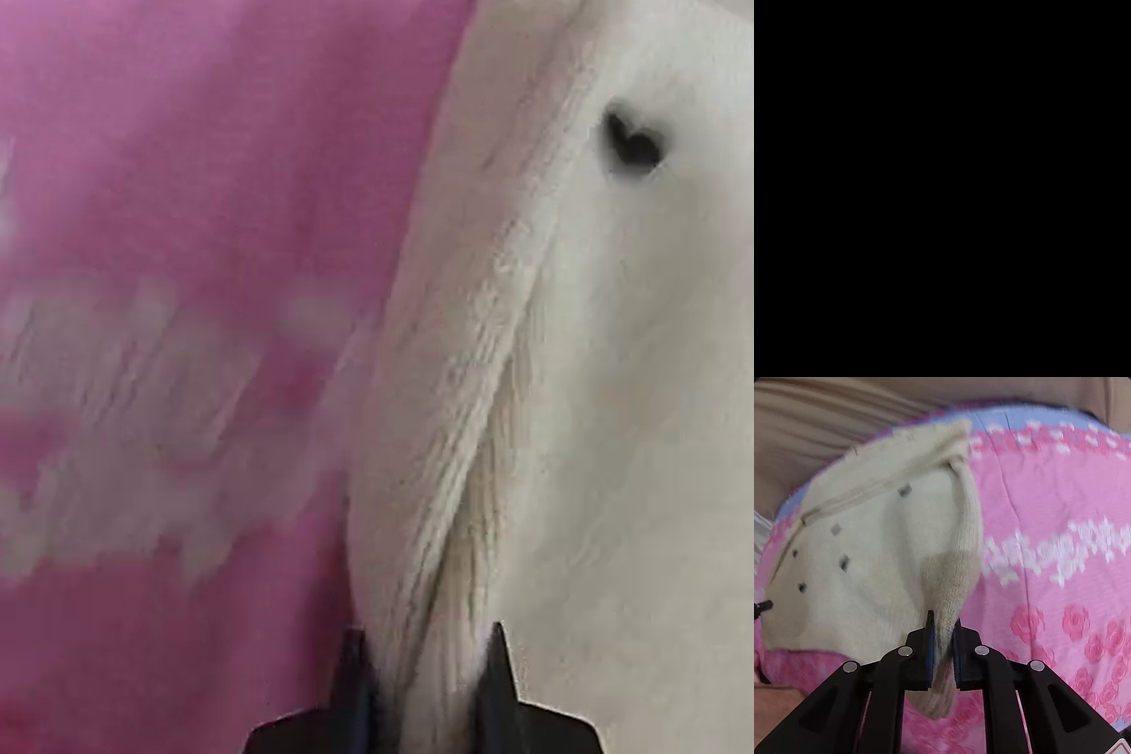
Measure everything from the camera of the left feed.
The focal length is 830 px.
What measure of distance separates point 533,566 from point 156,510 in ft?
0.239

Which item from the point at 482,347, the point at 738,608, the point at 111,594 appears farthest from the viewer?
the point at 738,608

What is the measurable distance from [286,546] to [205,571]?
0.054ft

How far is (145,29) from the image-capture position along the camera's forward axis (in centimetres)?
17.2

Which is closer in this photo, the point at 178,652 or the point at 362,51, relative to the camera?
the point at 178,652

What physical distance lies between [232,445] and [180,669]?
4.4cm

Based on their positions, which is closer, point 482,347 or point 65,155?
point 482,347

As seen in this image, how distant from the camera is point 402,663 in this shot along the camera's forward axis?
0.105 metres

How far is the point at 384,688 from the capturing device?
10.4 cm

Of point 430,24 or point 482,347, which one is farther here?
point 430,24

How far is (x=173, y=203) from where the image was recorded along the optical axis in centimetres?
16.4

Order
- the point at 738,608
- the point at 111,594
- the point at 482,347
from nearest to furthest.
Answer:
the point at 482,347 → the point at 111,594 → the point at 738,608

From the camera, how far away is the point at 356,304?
0.561ft

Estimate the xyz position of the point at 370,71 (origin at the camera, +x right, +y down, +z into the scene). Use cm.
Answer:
(-0.2, -7.1, 18.2)

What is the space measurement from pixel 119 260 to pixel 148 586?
2.51 inches

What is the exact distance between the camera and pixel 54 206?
6.18 inches

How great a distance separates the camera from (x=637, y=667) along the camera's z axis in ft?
0.523

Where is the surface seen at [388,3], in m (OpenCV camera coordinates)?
(0.002, -0.091, 0.186)

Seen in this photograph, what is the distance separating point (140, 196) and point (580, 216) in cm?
9.5

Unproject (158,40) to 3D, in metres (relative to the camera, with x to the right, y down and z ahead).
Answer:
(-0.050, -0.077, 0.172)

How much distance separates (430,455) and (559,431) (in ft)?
0.183

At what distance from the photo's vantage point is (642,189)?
18.6 centimetres

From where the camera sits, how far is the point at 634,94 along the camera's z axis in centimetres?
19.1
